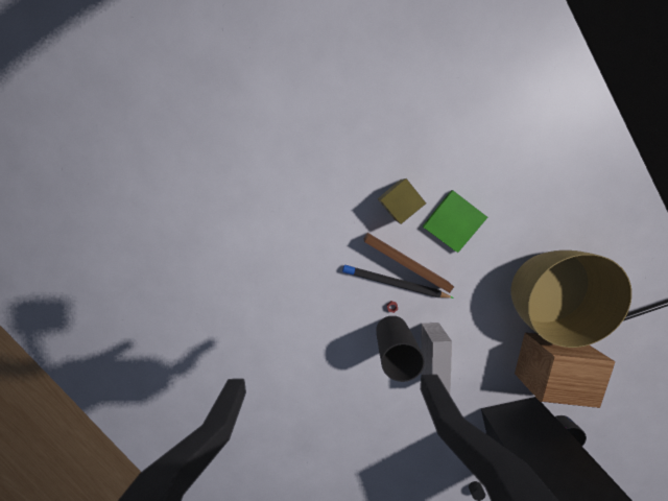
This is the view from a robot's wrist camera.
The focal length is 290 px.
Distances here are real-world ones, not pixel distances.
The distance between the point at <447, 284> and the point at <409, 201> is 0.109 metres.
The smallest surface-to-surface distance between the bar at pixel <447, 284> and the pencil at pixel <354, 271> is 0.004 metres.
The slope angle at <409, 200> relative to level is 0 degrees.
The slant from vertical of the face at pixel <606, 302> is 7 degrees.
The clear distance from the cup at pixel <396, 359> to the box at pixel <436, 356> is 0.015 metres.
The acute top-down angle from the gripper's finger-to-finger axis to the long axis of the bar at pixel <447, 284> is 32 degrees.
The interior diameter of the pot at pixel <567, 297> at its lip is 0.104 metres.
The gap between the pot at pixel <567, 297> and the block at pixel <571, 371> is 0.009 metres.
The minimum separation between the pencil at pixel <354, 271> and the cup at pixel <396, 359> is 0.039 metres.
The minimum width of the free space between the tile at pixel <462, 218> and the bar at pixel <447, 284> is 0.035 metres.
